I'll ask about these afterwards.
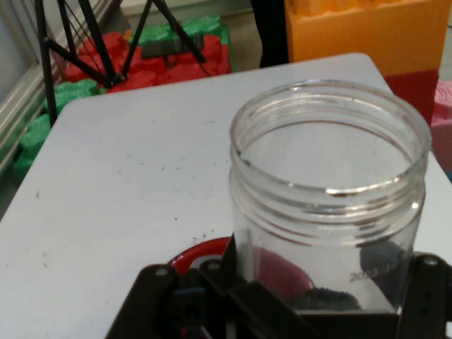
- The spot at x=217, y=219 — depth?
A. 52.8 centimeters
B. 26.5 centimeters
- A.
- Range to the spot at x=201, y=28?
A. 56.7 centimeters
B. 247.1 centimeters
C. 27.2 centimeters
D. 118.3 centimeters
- D.
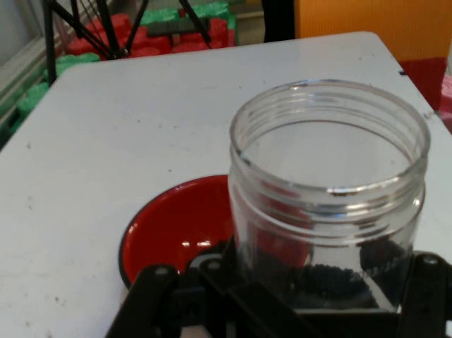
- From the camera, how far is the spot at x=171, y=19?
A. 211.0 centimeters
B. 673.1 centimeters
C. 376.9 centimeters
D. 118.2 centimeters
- D.
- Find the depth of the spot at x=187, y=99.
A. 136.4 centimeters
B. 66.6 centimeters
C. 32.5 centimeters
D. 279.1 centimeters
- B.
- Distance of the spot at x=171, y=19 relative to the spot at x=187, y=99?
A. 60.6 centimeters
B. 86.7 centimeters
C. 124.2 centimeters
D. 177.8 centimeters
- A.
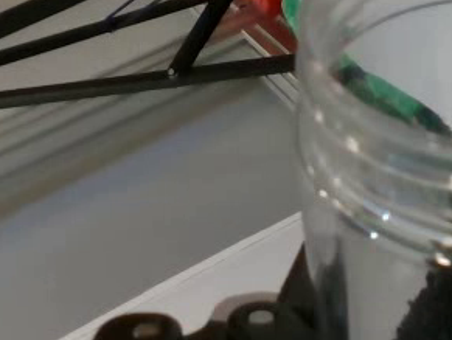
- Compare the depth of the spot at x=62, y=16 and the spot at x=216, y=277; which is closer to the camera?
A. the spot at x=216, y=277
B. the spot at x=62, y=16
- A.
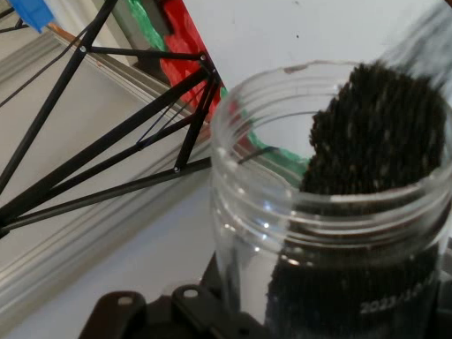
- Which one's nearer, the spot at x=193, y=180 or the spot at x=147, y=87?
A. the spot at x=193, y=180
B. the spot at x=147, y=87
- A.
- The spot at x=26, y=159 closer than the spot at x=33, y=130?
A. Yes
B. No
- B.
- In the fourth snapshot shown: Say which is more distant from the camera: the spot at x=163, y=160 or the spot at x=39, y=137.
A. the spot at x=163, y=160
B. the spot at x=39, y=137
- B.
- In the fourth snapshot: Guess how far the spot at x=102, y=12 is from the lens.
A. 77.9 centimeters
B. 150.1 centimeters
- A.
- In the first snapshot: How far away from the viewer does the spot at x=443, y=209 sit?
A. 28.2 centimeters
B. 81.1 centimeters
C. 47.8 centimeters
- C.
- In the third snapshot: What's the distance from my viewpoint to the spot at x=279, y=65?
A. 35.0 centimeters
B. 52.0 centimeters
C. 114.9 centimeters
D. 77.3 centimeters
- D.
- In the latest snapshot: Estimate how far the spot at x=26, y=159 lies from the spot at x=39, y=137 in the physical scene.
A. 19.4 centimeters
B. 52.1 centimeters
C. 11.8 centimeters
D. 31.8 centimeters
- C.
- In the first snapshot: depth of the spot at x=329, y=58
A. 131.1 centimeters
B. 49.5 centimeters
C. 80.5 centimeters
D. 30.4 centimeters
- C.
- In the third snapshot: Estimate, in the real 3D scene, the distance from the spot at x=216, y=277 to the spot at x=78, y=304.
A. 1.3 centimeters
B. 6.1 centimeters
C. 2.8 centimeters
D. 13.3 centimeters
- D.
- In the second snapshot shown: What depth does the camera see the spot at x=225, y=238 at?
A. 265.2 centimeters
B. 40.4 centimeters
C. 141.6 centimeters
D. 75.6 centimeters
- B.
